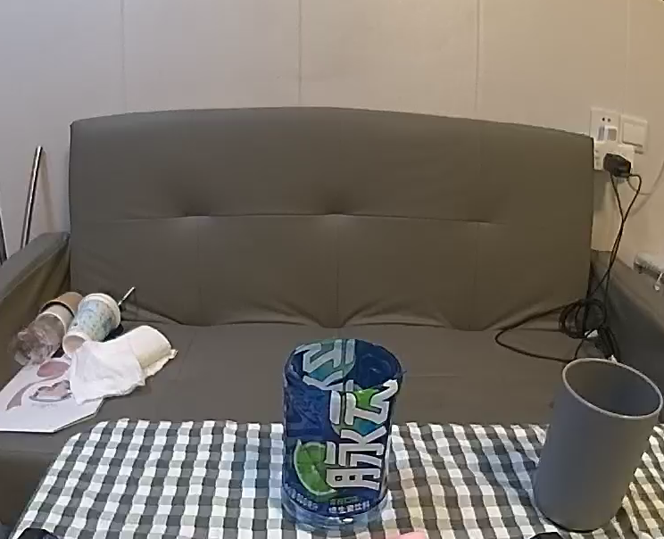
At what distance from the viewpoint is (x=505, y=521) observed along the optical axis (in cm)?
33.2

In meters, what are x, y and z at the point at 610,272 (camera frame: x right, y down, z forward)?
(0.621, -0.018, 1.118)

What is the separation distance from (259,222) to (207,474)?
800 millimetres

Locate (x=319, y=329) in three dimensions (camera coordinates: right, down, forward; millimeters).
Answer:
(-25, 123, 1124)

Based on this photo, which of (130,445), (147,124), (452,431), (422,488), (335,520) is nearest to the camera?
(335,520)

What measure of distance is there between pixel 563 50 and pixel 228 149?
0.81 m

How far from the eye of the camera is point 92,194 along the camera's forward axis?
1117mm

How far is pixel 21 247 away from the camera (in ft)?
3.95

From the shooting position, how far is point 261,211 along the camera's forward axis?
1.13 meters

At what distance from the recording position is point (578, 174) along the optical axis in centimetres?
114.7

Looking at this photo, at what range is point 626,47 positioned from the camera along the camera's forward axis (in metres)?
1.16

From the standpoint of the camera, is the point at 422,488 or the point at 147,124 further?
the point at 147,124

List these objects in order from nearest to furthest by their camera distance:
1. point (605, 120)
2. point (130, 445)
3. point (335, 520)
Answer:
point (335, 520), point (130, 445), point (605, 120)

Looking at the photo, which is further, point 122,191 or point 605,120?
point 605,120

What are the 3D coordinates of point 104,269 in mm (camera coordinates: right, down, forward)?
(-491, -12, 1129)

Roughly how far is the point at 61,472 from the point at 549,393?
32.03 inches

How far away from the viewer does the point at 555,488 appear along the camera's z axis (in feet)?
1.06

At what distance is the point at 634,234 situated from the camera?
129.8cm

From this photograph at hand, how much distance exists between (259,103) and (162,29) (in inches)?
11.24

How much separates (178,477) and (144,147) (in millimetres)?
898

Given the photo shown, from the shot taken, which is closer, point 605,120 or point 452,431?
point 452,431

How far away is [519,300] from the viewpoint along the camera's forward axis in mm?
1165

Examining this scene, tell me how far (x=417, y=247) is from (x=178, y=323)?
0.53 metres
